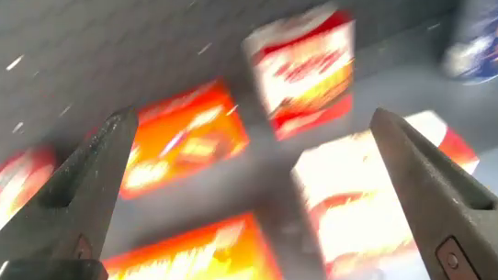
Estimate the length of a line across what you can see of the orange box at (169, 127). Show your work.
True span: about 9.9 cm
Edge pixels: (159, 102), (188, 174)
Span in pixels = sqrt((188 - 159)^2 + (174 - 102)^2) = 78 px
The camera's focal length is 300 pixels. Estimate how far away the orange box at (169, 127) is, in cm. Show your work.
Depth = focal length * true span / span in pixels = 300 * 9.9 / 78 = 38.1 cm
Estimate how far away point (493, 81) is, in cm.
37.2
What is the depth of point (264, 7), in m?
0.317
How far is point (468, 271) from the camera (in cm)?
7.2
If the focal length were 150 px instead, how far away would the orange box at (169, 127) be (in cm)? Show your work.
Depth = focal length * true span / span in pixels = 150 * 9.9 / 78 = 19.0 cm
